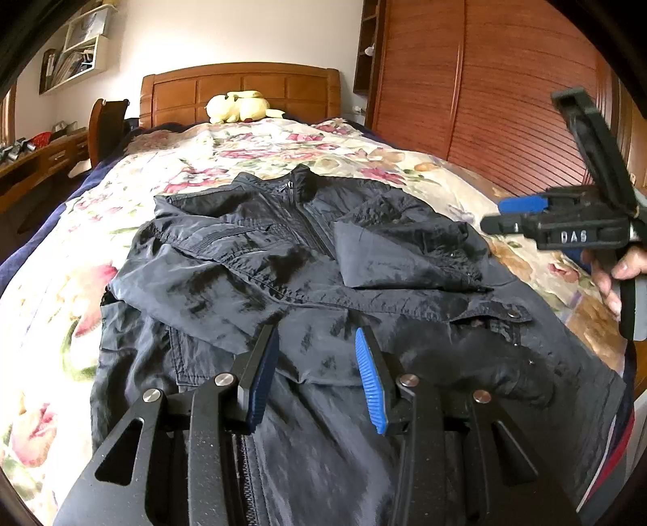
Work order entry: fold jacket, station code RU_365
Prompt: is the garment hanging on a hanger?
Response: no, it's lying flat

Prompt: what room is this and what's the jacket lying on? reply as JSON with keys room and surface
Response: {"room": "bedroom", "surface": "bed"}

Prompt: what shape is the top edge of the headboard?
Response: gently arched

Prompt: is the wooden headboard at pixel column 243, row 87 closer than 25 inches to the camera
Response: no

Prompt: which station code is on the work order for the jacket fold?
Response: The station code is RU_365.

